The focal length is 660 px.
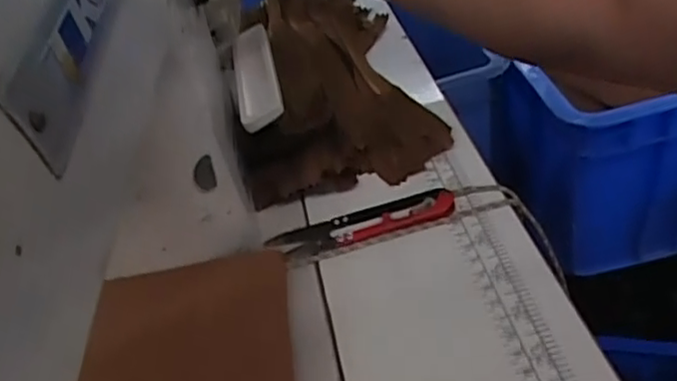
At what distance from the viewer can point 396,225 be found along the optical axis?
1.190 feet

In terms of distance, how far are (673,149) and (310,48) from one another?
0.314m

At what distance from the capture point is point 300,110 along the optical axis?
0.402 meters

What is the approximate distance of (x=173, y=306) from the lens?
0.323m

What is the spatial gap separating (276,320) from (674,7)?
12.59 inches

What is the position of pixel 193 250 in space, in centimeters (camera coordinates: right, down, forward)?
(-7.5, 3.1, 34.0)

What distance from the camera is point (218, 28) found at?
0.438m

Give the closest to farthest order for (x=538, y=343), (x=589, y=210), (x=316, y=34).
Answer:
(x=538, y=343) → (x=316, y=34) → (x=589, y=210)

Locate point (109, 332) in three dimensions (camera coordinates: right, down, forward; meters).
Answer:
(-0.109, 0.068, 0.313)

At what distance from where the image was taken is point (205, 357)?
306 millimetres

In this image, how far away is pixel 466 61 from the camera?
57.6cm

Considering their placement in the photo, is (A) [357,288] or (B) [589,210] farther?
(B) [589,210]

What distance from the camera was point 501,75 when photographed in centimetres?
58.9

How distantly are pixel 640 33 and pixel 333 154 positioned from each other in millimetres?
214

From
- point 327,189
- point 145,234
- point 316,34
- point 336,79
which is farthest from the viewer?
point 316,34

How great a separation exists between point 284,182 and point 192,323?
0.107 meters

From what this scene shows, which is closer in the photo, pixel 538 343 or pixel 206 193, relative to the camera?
pixel 538 343

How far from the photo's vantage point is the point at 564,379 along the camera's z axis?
27.8 cm

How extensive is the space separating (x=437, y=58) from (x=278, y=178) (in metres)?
0.233

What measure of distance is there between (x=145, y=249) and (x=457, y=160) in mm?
192

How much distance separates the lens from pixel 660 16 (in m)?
0.419

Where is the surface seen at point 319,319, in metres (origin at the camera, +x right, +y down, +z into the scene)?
(-0.010, 0.063, 0.324)

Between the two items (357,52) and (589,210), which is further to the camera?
(589,210)
